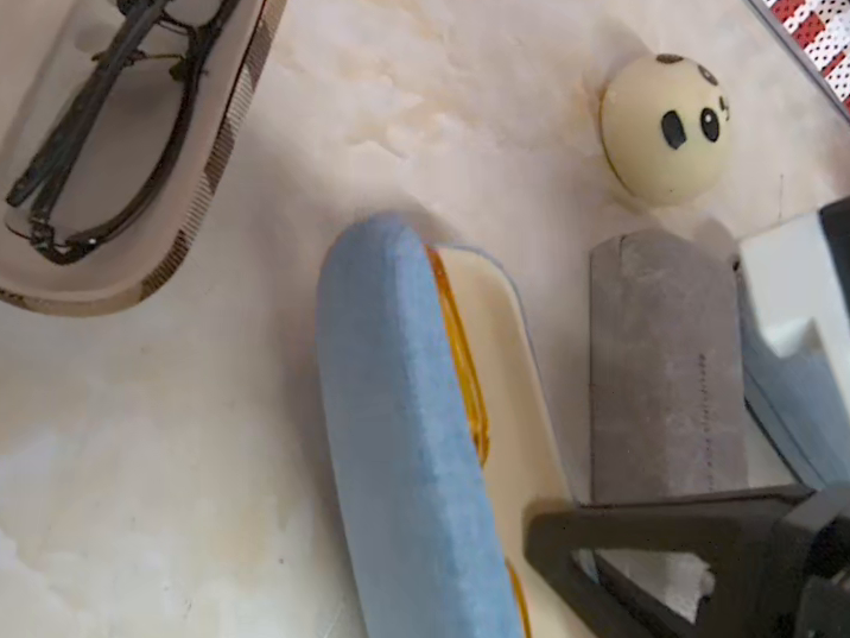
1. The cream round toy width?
Around 5.5cm across.
